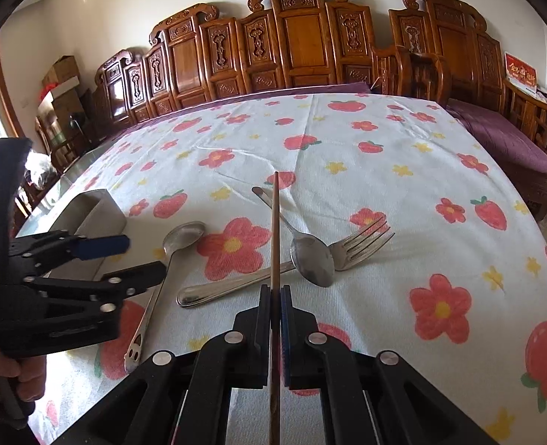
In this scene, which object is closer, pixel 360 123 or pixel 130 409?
pixel 130 409

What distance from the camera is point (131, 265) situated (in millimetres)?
210

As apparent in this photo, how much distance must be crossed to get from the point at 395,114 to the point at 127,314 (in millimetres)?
509

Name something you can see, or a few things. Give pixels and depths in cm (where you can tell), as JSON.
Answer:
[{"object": "cloth", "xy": [183, 264], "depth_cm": 19.7}, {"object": "brown wooden chopstick", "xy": [275, 223]}]

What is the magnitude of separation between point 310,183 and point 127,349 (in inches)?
9.51

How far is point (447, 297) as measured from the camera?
0.417ft

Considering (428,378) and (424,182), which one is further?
(424,182)

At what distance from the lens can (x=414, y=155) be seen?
0.26 meters

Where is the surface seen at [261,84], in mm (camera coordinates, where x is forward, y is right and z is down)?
(1079, -65, -744)

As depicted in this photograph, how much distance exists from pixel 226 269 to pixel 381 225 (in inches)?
5.48

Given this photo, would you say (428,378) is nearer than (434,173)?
Yes

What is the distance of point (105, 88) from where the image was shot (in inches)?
49.38

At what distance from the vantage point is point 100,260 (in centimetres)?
21.8

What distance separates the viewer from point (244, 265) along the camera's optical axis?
18.5 centimetres

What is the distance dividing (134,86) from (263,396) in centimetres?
185.1

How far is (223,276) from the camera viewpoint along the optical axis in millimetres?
181

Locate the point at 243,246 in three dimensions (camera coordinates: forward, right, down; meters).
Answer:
(0.200, -0.026, 0.021)

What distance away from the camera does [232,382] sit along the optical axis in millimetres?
63
